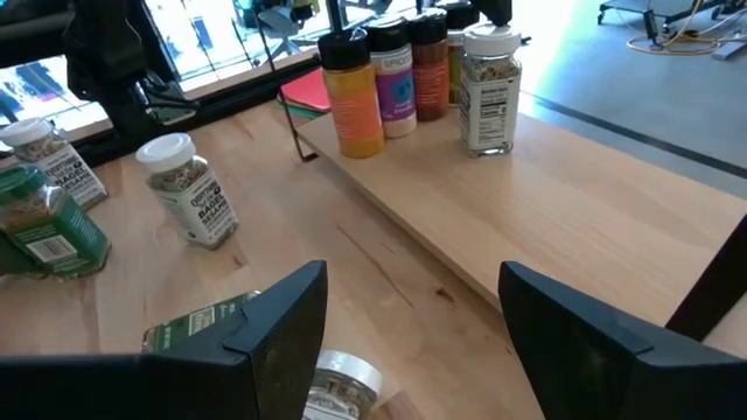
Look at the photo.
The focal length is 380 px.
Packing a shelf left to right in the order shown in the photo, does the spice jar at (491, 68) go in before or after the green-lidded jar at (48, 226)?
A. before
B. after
B. after
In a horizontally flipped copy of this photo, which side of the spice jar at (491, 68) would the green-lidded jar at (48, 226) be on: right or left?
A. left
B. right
B. right
